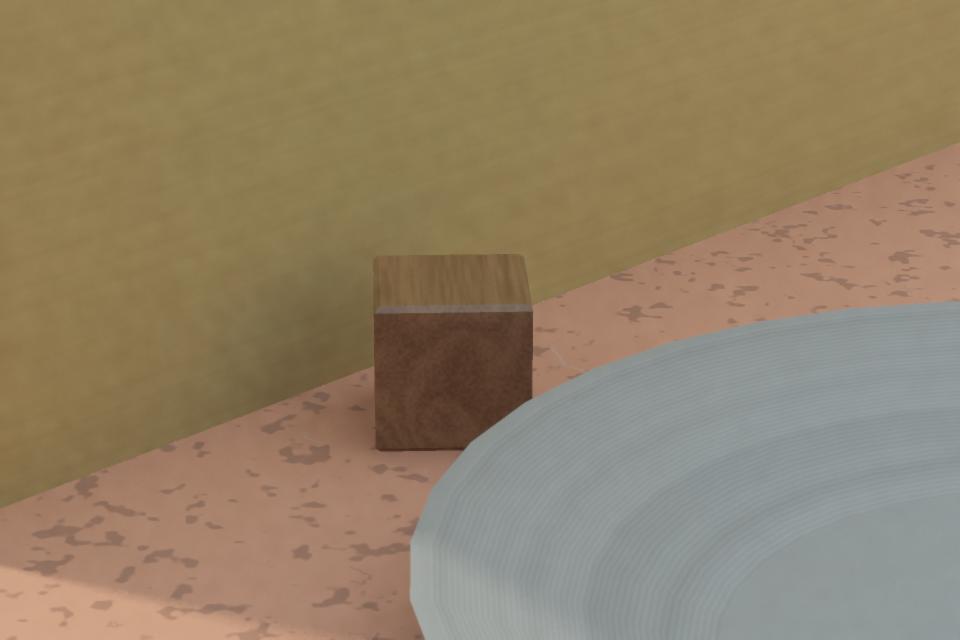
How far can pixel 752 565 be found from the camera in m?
0.461

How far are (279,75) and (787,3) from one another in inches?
6.29

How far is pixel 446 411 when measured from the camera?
0.512 meters

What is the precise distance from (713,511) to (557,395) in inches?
1.42

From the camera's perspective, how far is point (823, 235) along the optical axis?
24.86 inches

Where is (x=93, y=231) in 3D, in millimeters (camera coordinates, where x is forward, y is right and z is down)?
(491, -70, -16)

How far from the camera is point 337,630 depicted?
44.8cm

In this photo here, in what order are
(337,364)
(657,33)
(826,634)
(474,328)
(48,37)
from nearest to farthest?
1. (826,634)
2. (48,37)
3. (474,328)
4. (337,364)
5. (657,33)

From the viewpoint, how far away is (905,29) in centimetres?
66.7

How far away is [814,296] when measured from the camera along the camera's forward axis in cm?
59.4

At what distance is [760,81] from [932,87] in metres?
0.073

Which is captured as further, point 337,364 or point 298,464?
point 337,364

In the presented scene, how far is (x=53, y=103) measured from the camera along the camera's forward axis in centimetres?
47.7

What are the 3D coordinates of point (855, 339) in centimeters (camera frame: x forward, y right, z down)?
(51.8, 7.2, 0.4)

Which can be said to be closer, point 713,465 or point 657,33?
point 713,465

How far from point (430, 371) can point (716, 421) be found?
2.19 inches

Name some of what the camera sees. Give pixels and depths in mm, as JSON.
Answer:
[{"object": "cube", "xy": [449, 347], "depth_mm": 508}]

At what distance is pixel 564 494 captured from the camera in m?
0.461
